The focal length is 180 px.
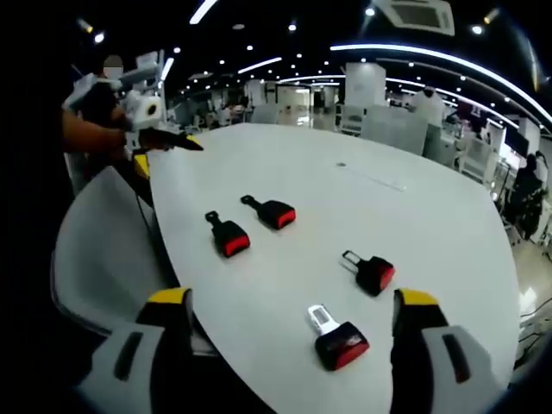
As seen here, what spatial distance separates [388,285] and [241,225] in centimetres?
29.2

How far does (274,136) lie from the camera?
108.3cm

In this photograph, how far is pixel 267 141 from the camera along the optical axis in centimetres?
99.0

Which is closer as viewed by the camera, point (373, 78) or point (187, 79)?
point (373, 78)

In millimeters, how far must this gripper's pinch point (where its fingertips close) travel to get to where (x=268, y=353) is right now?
112

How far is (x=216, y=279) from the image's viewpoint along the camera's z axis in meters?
0.255

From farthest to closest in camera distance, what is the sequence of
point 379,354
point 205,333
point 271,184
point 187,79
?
1. point 187,79
2. point 271,184
3. point 205,333
4. point 379,354

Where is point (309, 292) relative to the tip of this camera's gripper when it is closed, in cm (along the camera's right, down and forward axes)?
(3.2, 5.2, 11.0)

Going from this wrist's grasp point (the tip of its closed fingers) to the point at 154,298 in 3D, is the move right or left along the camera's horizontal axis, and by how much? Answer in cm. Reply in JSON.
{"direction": "left", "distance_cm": 8.0}

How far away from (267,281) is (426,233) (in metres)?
0.352

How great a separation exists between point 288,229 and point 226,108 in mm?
5806

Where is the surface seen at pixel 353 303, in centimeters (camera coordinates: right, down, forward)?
(9.6, 12.6, 21.4)

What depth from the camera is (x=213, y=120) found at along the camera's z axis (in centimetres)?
491.4

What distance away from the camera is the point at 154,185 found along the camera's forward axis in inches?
22.42

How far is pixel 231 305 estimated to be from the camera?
21.9 centimetres

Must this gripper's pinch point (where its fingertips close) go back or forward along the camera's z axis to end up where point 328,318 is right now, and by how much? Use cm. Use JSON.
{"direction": "forward", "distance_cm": 6.9}

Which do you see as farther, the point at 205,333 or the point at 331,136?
the point at 331,136

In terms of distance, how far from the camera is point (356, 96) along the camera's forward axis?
3.824m

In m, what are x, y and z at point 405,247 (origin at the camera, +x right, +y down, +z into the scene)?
(0.234, 0.070, 0.286)

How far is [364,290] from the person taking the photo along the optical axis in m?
0.229

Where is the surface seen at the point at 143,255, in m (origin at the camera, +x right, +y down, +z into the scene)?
(-0.278, 0.088, 0.277)

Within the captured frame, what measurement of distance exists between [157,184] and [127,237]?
39.7 centimetres

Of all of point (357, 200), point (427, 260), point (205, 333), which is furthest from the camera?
point (357, 200)

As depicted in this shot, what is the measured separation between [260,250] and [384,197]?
352 millimetres

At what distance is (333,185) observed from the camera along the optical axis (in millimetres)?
497

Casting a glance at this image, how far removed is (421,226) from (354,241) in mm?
192

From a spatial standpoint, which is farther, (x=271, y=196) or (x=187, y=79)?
(x=187, y=79)
